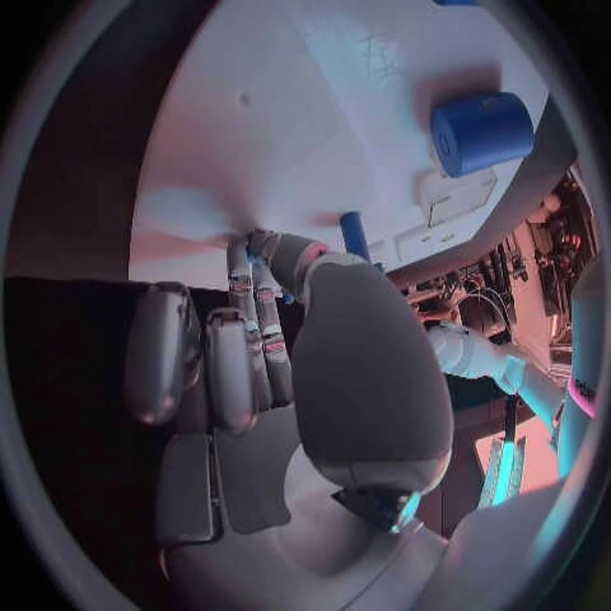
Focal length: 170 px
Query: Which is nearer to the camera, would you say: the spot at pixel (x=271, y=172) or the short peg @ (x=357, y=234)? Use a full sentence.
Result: Between the spot at pixel (x=271, y=172) and the short peg @ (x=357, y=234), the one more in the foreground is the spot at pixel (x=271, y=172).
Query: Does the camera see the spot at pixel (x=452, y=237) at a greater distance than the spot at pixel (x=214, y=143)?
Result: yep
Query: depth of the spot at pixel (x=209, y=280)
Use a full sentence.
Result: Seen from the camera, the spot at pixel (x=209, y=280) lies at a depth of 185 mm.
